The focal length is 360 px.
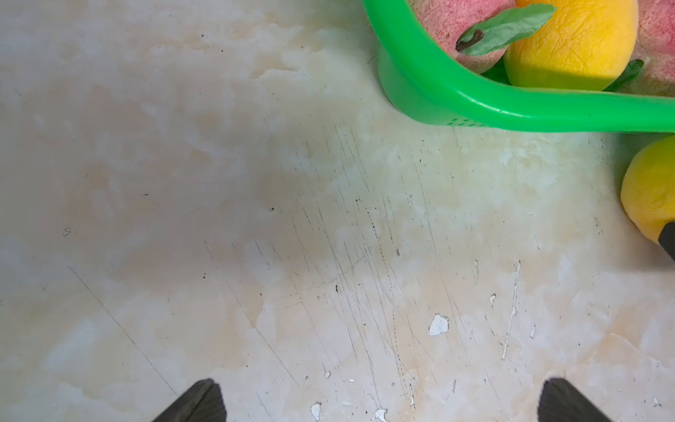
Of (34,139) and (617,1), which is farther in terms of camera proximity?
(34,139)

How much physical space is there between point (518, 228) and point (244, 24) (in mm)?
208

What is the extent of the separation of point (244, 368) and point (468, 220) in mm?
150

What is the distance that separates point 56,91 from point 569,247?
311mm

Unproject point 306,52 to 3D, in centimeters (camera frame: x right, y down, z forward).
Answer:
(-1.7, -9.0, 22.0)

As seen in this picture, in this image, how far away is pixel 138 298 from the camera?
0.187m

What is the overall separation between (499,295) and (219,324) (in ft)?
0.536

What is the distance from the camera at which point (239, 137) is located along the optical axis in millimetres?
205

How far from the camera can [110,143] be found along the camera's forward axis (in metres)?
0.194

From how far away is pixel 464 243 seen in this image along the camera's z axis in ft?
0.720

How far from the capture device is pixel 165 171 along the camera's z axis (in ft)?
0.645

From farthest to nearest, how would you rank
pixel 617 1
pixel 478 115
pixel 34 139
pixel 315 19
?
1. pixel 315 19
2. pixel 34 139
3. pixel 617 1
4. pixel 478 115

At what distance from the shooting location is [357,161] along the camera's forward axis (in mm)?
215

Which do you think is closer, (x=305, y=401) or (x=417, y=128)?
(x=305, y=401)

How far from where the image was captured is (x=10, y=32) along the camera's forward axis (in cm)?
19.4

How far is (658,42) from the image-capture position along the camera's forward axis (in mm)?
197

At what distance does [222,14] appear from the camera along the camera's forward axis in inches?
8.44

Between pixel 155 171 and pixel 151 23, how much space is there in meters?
0.078

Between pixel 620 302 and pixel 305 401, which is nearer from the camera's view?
pixel 305 401

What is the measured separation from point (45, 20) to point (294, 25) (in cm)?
12.5

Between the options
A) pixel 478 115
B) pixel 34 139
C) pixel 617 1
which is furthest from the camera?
pixel 34 139

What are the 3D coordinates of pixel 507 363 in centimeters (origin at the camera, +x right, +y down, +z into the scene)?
(10.5, 8.8, 21.3)

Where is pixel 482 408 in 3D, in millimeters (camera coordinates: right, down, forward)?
(86, 109, 207)
